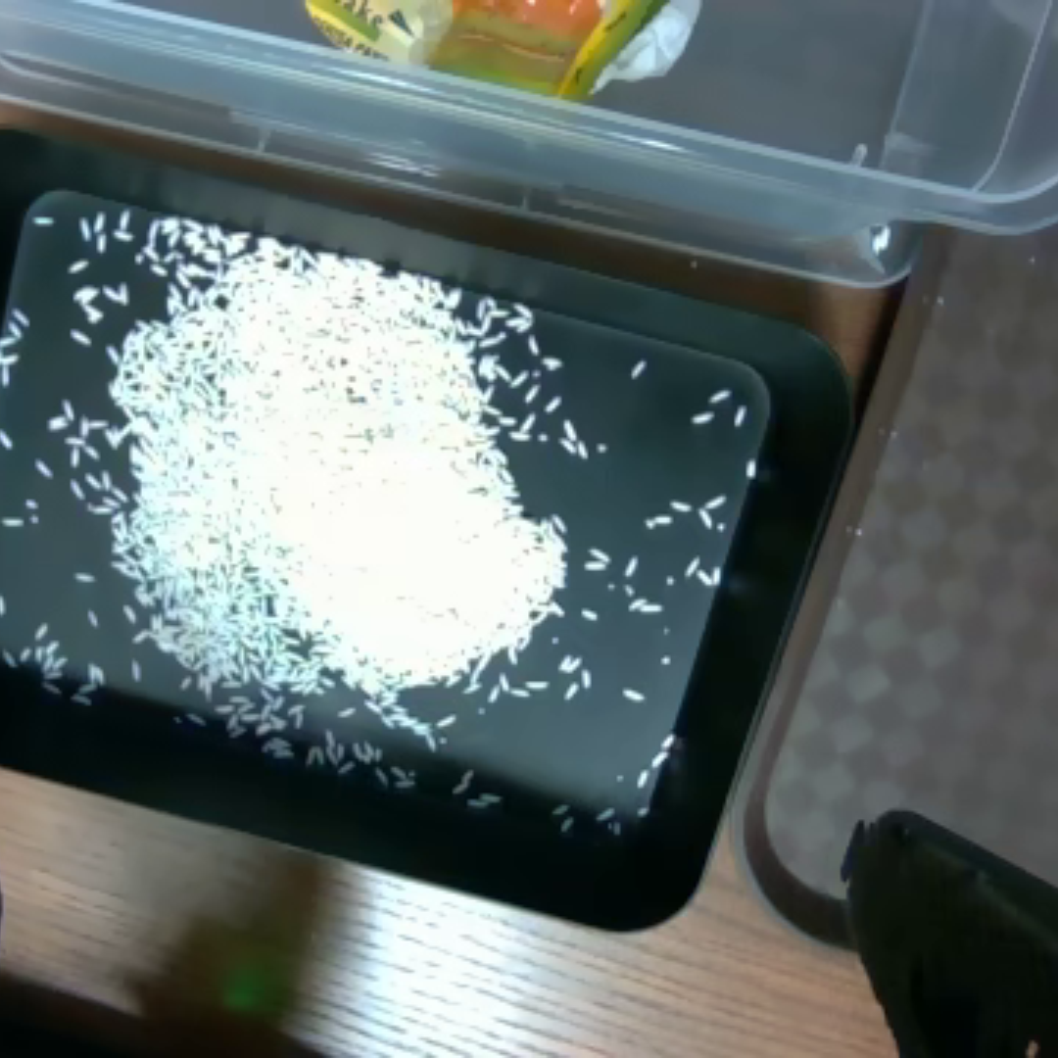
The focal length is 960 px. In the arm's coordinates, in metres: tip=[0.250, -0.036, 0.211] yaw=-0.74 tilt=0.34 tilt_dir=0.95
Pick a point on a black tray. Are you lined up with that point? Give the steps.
Black tray: at (603, 877)
Spot straight below the gripper: (436, 551)
Error right in the picture ≈ 0.057 m
Error up in the picture ≈ -0.106 m
Picture right, in the arm's axes = (cos(yaw), sin(yaw)) = (cos(-0.74), sin(-0.74)) = (0.738, -0.674)
Picture up, in the arm's axes = (-sin(yaw), cos(yaw)) = (0.674, 0.738)
Move = error right * picture right + error up * picture up = 0.057 * (0.738, -0.674) + (-0.106) * (0.674, 0.738) = (-0.029, -0.117) m
Target = tip + move = (0.250, -0.036) + (-0.029, -0.117) = (0.221, -0.153) m
Length of the move = sqrt((-0.029)^2 + (-0.117)^2) = 0.121 m
Lined up (within 0.02 m)? 0.121 >= 0.02, so no
